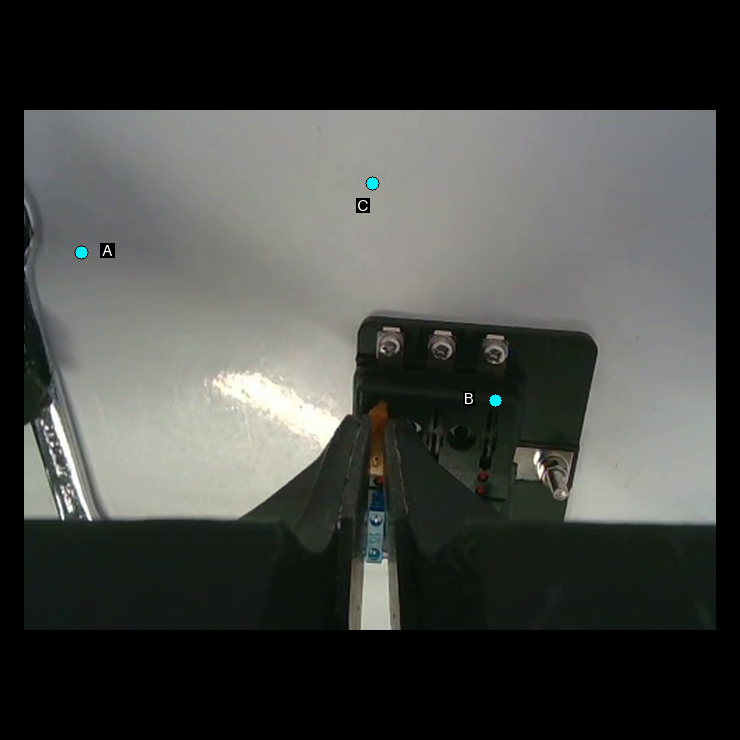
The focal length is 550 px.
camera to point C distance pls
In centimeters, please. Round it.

15 centimeters.

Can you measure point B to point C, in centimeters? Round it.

7 centimeters.

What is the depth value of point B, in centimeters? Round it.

15 centimeters.

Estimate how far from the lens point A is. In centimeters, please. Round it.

17 centimeters.

